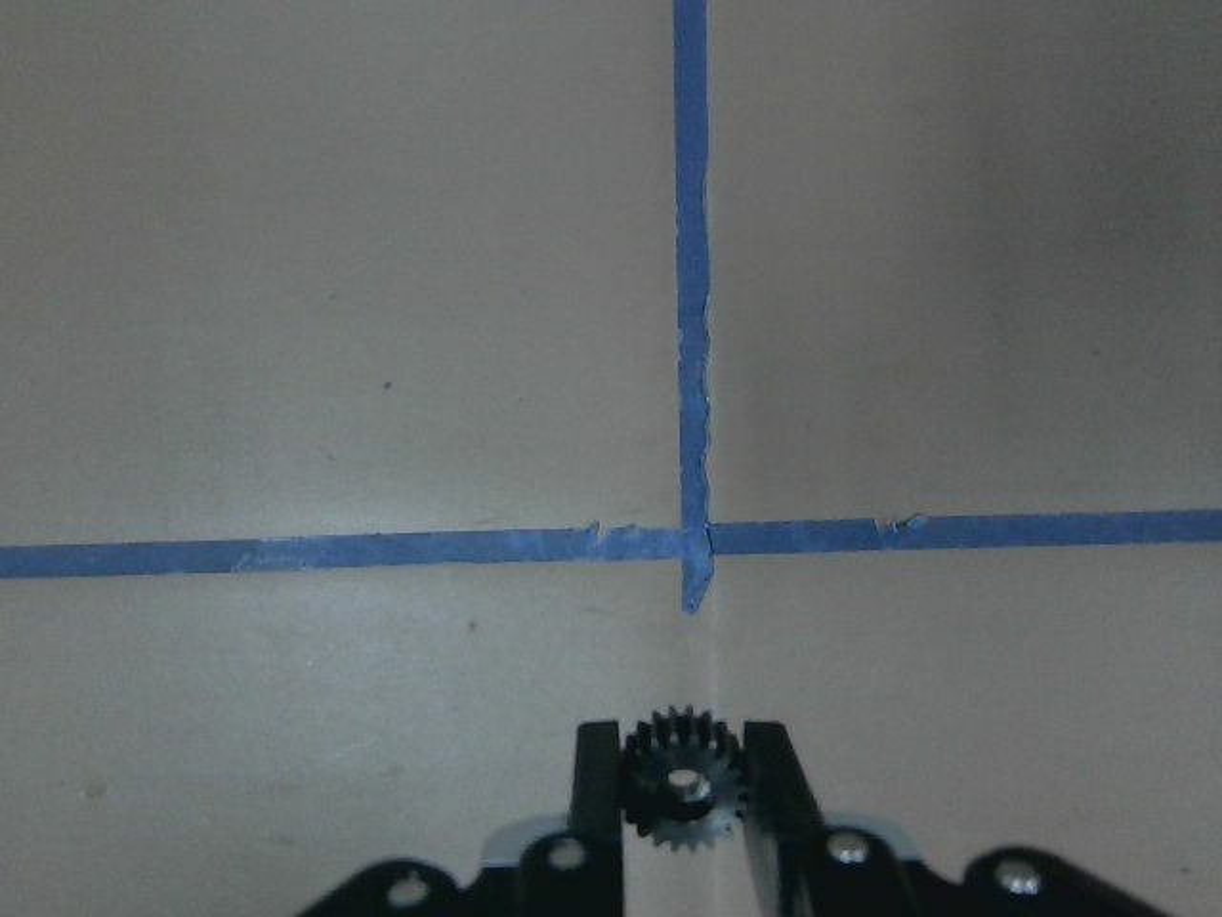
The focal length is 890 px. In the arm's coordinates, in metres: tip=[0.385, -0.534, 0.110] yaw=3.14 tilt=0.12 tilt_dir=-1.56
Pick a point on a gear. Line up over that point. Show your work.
Gear: at (684, 793)
Going straight down, the gripper lands at: (680, 778)
Gap right in the image ≈ 0.000 m
Gap up in the image ≈ 0.002 m
Image right, in the arm's axes = (cos(yaw), sin(yaw)) = (cos(3.14), sin(3.14)) = (-1.000, 0.002)
Image up, in the arm's axes = (-sin(yaw), cos(yaw)) = (-0.002, -1.000)
Move = gap right × image right + gap up × image up = 0.000 × (-1.000, 0.002) + 0.002 × (-0.002, -1.000) = (0.000, -0.002) m
Target = tip + move = (0.385, -0.534) + (0.000, -0.002) = (0.385, -0.536) m
Length of the move = √(0.000² + (-0.002)²) = 0.002 m
Lined up before the move (within 0.02 m)? 0.002 < 0.02, so yes
